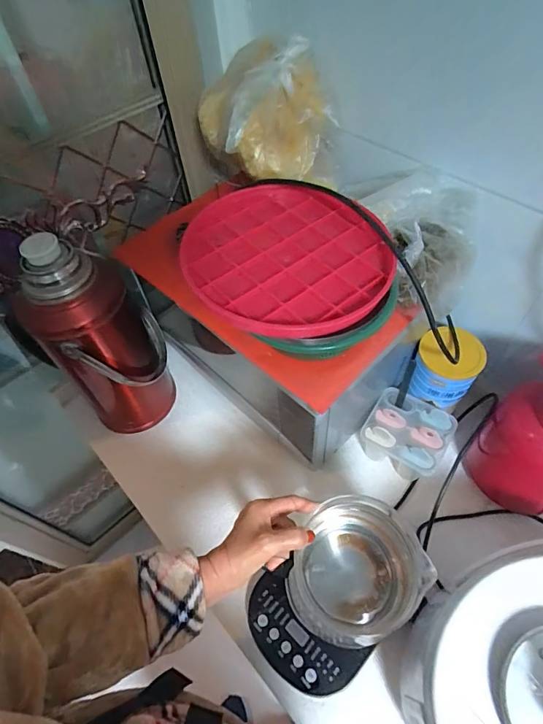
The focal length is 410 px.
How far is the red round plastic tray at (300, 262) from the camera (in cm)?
50.5
